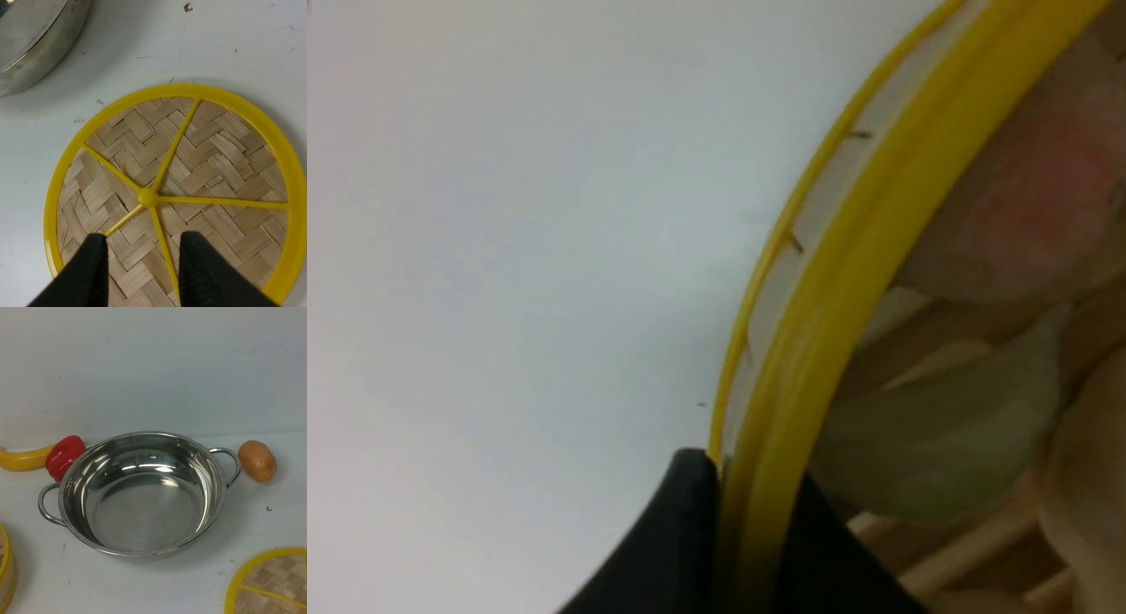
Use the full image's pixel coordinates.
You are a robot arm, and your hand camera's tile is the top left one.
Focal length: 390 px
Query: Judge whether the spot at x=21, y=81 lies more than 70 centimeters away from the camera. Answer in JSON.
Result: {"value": false}
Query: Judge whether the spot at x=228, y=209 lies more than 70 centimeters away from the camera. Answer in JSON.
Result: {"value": false}
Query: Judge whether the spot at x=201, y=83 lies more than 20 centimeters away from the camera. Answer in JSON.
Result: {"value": true}
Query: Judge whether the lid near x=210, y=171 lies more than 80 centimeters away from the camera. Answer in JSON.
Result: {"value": false}
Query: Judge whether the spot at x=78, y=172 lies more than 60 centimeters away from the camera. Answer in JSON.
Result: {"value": false}
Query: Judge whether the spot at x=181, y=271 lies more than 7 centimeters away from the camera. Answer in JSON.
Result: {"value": true}
